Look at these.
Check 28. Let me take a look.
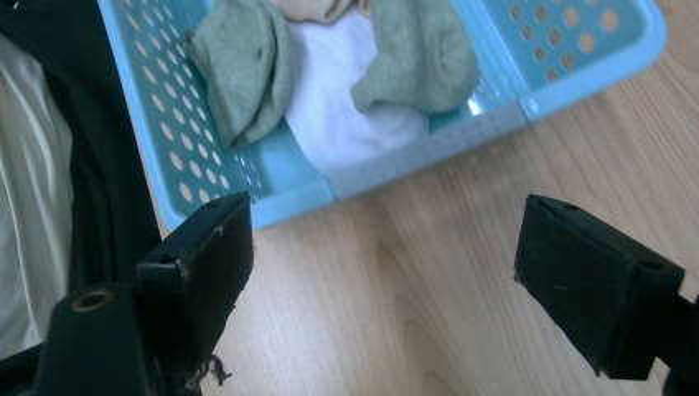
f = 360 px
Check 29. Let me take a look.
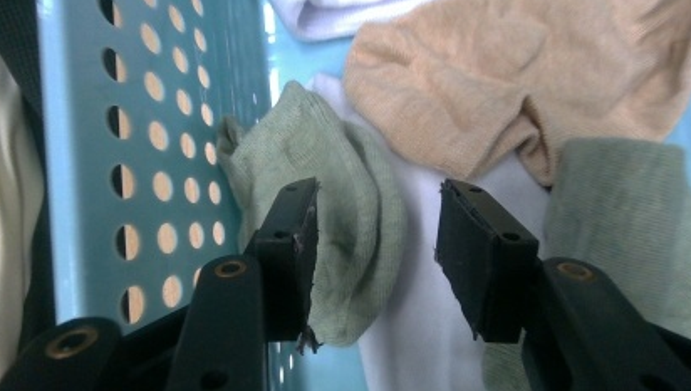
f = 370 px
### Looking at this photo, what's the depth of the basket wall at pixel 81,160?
7.8 cm.

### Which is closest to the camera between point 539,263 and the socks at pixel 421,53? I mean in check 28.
Point 539,263.

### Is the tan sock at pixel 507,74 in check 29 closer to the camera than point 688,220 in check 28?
Yes.

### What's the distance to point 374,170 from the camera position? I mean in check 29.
11.0 cm.

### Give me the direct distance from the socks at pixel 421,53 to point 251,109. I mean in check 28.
9.6 cm.

